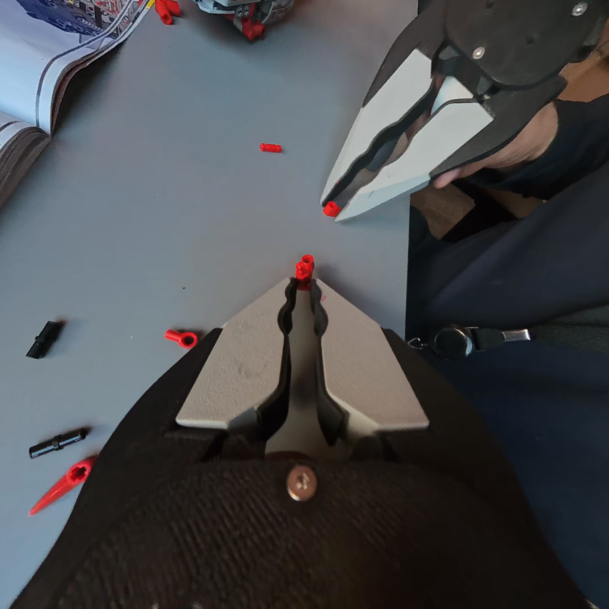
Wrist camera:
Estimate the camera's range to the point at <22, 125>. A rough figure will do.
12 cm
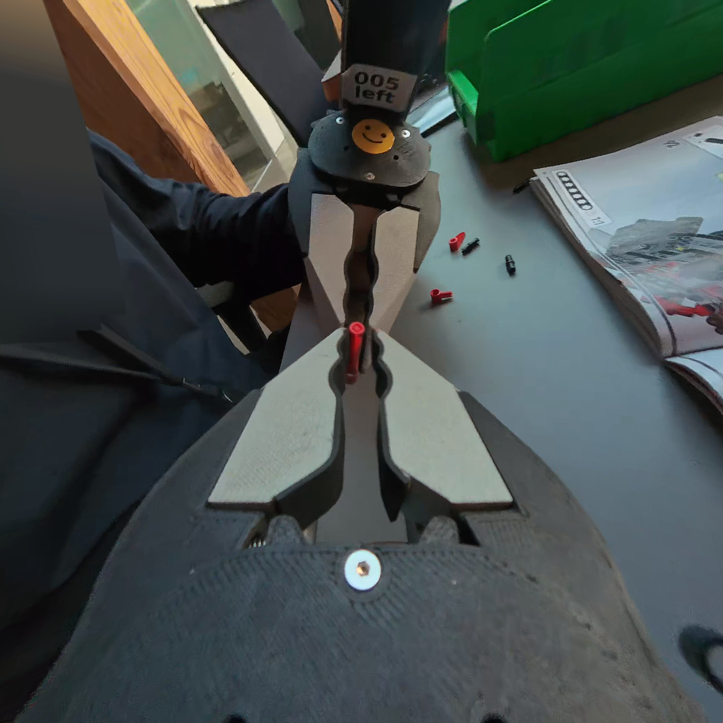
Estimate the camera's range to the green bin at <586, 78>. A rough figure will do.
25 cm
